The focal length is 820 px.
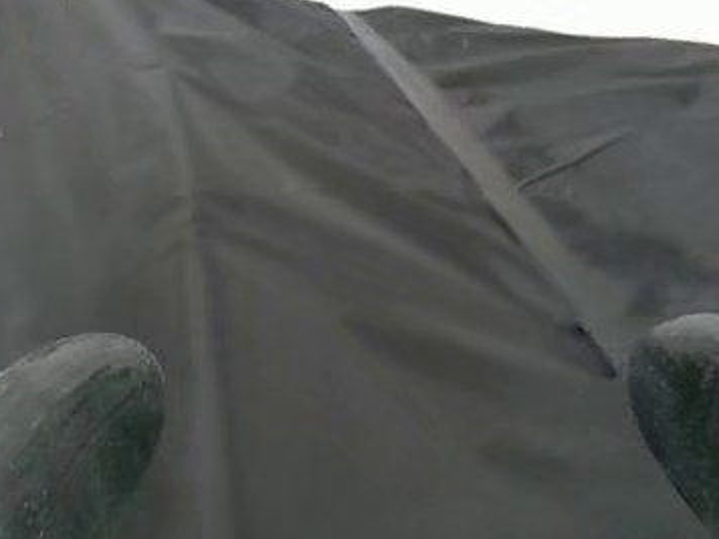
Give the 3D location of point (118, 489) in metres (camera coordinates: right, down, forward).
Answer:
(-0.026, 0.023, 0.085)

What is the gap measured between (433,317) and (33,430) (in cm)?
16.7

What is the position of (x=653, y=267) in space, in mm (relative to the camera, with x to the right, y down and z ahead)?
(96, -1, 270)

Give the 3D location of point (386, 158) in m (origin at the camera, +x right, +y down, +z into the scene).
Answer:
(0.010, -0.043, 0.319)

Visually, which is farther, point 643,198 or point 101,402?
point 643,198

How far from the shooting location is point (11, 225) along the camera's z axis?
0.235 m

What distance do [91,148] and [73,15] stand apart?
14.0 cm

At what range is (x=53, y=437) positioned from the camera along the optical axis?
0.073m

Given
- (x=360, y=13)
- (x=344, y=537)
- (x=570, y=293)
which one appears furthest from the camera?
(x=360, y=13)

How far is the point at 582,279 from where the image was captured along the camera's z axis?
0.261m

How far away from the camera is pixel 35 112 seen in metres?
0.301

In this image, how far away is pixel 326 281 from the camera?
0.781 feet

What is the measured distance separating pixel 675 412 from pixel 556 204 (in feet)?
0.709

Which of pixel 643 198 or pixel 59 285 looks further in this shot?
pixel 643 198

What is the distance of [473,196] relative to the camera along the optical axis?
0.303 meters

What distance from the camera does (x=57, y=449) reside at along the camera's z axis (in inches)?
2.85

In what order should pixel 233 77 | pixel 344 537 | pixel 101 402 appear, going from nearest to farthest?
pixel 101 402
pixel 344 537
pixel 233 77

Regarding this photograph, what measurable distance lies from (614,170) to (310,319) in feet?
0.545

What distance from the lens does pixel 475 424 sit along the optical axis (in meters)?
0.193

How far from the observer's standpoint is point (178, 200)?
26.3 centimetres

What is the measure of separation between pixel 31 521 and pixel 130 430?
0.072ft

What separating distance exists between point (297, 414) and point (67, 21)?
0.906 feet
